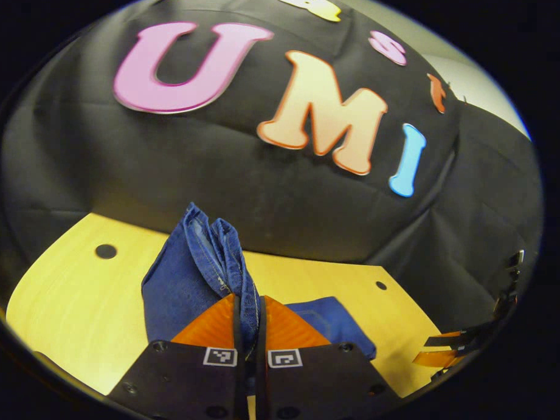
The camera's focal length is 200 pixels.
[request] For this image, is the camera closer to pixel (227,140) or not, when compared with pixel (244,244)?
[reply] yes
[request] Which object, pixel (95,262) or pixel (203,322), has more distance to the camera? Tell me briefly.
[reply] Between pixel (95,262) and pixel (203,322), the object deeper in the scene is pixel (95,262).
[request] From where this photo was taken, how far away is pixel (259,251)? Tell me briefly.
[reply] From where the picture was taken, pixel (259,251) is about 20.1 inches away.
[request] Tell me the distance between pixel (337,202) and pixel (203,322). Tell me briefly.
[reply] Taking depth into account, pixel (337,202) and pixel (203,322) are 17.1 inches apart.
[request] From the camera, how far is pixel (182,208)? Tell me briefly.
[reply] The distance between the lens and pixel (182,208) is 15.6 inches.
